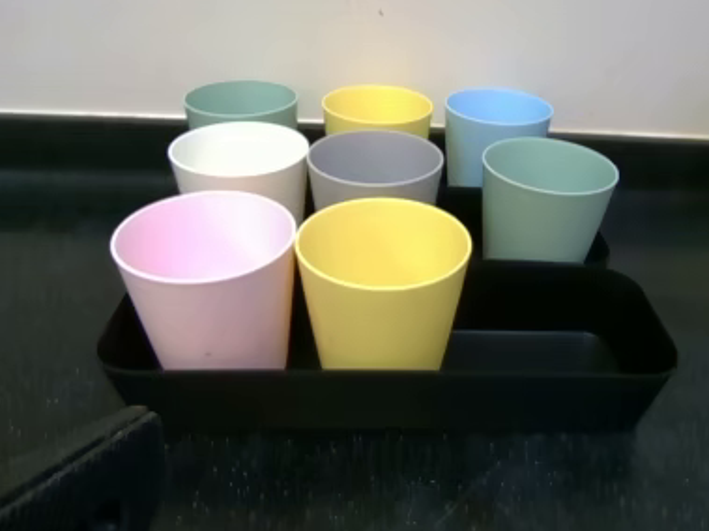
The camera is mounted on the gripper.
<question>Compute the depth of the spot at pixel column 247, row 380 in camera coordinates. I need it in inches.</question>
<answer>roughly 10.3 in</answer>
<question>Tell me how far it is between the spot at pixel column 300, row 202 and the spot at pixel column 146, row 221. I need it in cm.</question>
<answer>roughly 9.9 cm</answer>
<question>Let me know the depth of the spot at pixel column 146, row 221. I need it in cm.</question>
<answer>roughly 27.3 cm</answer>
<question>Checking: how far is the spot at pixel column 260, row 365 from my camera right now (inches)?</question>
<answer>roughly 10.9 in</answer>
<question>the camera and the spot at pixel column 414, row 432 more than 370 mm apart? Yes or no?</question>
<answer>no</answer>
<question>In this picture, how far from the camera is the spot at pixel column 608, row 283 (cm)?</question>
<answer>roughly 31.6 cm</answer>
